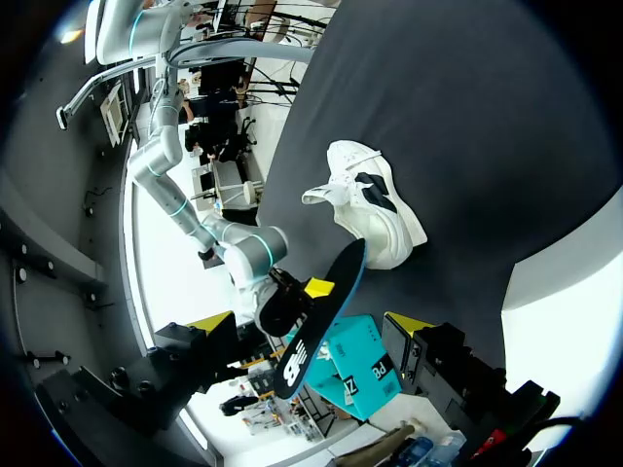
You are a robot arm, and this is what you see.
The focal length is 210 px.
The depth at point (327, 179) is 0.54 m.
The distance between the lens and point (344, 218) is 0.36 m.
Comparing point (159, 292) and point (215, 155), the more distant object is point (215, 155).
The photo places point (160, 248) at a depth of 2.83 m.
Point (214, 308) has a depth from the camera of 2.88 m.
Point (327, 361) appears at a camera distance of 0.80 m.
